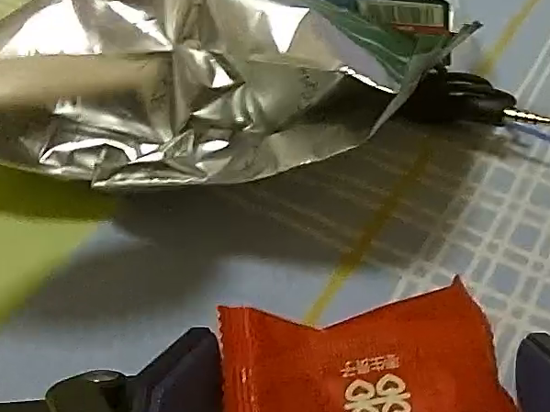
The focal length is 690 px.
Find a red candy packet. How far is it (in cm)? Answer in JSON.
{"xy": [319, 405], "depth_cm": 14.2}
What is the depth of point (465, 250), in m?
0.192
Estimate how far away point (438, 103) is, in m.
0.217
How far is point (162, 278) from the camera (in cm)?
18.1
